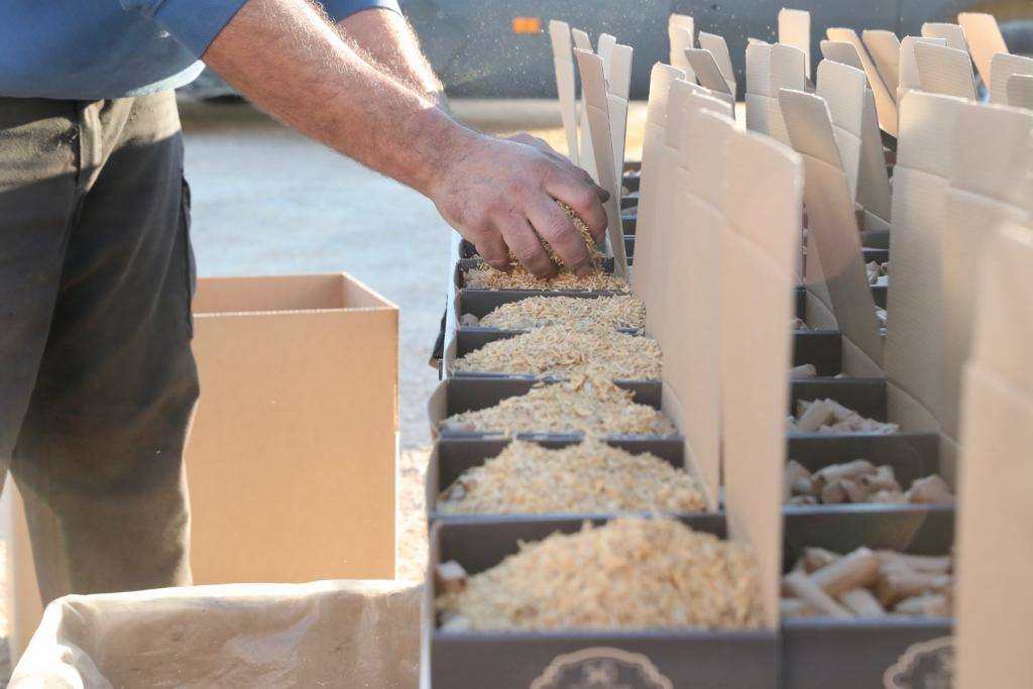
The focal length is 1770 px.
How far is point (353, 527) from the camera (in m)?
2.226
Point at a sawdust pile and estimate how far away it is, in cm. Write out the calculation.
Pixel: (613, 583)
Edge pixels: (440, 595), (754, 573)
Size in the image = √((754 − 440)² + (595 − 573)²) = 315 px
Physical size ≈ 21.4 cm
Depth = focal length × physical size ÷ size in the image = 1770 × 21.4 ÷ 315 = 120.2 cm
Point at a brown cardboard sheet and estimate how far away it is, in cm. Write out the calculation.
Pixel: (758, 342)
Edge pixels: (758, 135), (766, 618)
Size in the image = √((766 − 758)² + (618 − 135)²) = 483 px
Physical size ≈ 32.1 cm
Depth = focal length × physical size ÷ size in the image = 1770 × 32.1 ÷ 483 = 117.6 cm
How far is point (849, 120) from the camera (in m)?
1.564
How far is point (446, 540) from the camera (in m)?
1.263
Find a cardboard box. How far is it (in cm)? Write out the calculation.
Pixel: (295, 432)
Edge pixels: (292, 580), (298, 276)
Size in the image = √((298 − 292)² + (580 − 276)²) = 304 px
Physical size ≈ 37.8 cm
Depth = focal length × physical size ÷ size in the image = 1770 × 37.8 ÷ 304 = 220.1 cm
